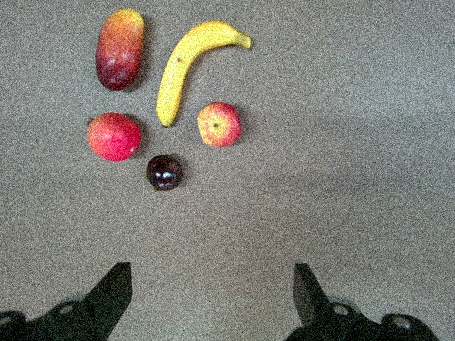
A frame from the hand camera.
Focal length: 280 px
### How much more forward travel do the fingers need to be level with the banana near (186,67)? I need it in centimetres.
27.3

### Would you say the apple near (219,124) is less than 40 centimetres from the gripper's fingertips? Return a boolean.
true

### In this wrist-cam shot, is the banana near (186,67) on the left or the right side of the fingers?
left

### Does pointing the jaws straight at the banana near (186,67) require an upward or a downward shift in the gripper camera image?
up

